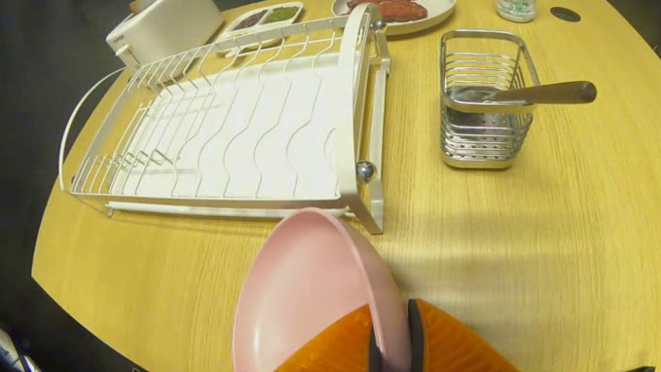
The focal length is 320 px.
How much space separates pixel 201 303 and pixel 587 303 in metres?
0.341

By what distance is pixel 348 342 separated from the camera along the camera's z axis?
0.105 metres

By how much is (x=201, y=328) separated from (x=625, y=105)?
533 millimetres

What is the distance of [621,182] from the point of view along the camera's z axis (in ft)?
0.671

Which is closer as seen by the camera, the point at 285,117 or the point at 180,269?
the point at 180,269

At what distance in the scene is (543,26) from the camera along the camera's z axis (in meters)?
0.338

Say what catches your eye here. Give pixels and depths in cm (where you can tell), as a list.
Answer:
- wire basket [485,98]
- dish rack [224,128]: 37.8 cm
- white box [165,20]: 43.8 cm
- pink plate [302,292]
- small divided tray [265,18]: 52.0 cm

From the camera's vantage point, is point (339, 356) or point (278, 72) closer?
point (339, 356)

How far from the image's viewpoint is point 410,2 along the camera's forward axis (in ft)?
1.355

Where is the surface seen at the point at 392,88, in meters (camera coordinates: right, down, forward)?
(0.069, -0.131, 0.349)

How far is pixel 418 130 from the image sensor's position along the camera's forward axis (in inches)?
12.09

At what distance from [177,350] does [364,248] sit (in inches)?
10.37

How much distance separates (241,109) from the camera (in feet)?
1.267

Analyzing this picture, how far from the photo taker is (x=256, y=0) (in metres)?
0.645

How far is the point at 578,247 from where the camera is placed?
0.644 feet

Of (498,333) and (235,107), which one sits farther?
(235,107)

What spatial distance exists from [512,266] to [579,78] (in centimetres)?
28.1

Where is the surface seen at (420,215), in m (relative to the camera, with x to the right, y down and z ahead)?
(0.075, 0.029, 0.261)
